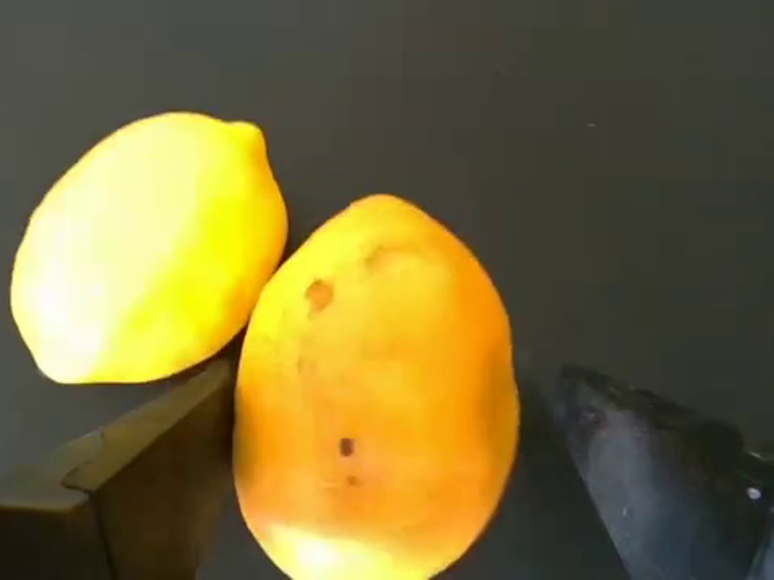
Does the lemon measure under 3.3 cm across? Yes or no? No
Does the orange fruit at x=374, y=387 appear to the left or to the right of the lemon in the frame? Right
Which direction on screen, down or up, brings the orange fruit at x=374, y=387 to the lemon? Up
